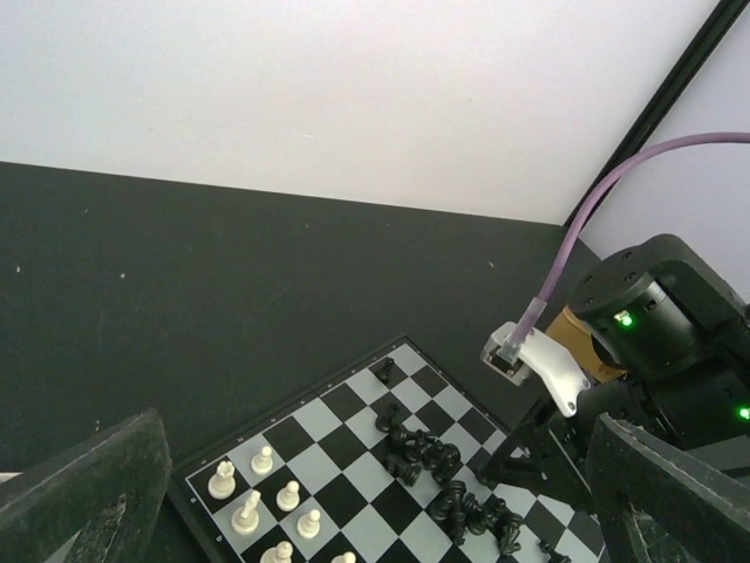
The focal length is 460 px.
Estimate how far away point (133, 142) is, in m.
0.594
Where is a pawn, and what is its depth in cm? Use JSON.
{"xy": [223, 483], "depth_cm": 31.2}
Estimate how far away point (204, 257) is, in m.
0.518
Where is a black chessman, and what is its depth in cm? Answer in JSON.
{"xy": [402, 469], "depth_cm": 37.4}
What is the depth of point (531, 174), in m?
0.885
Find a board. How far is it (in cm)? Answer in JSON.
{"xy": [329, 446], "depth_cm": 37.5}
